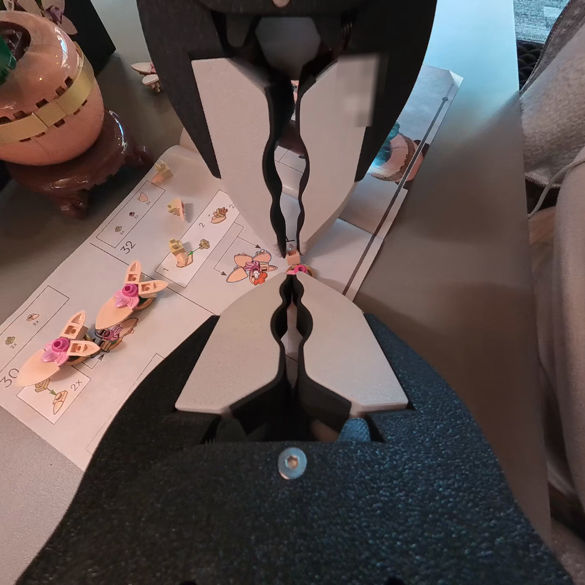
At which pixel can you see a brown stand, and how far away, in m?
[110, 155], 0.163 m

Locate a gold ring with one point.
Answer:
[299,270]

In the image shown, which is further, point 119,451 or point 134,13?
point 134,13

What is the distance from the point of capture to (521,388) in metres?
0.137

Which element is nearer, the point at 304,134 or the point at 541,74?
the point at 304,134

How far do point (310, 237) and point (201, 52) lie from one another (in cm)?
8.3

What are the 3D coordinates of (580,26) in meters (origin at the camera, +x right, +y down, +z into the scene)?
(0.195, -0.180, 0.166)

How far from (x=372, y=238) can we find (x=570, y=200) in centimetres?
10.8

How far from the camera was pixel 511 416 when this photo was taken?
13.3cm

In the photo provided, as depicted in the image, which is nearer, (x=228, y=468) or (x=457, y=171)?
(x=228, y=468)

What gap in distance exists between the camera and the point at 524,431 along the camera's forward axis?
13.0 centimetres

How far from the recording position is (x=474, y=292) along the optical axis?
0.513 ft

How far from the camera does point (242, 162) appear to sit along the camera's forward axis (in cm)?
10.7

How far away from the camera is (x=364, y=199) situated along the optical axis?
179 millimetres

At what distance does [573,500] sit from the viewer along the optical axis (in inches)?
4.89

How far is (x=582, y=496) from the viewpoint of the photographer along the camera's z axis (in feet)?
0.358

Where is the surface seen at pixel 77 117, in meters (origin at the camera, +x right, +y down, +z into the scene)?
(-0.118, -0.096, 0.134)

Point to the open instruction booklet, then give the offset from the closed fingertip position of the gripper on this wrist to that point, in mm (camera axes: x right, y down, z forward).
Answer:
[95,278], offset (-127, 0, 14)

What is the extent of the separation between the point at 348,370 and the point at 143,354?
0.125 metres

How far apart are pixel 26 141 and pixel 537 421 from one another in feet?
1.006
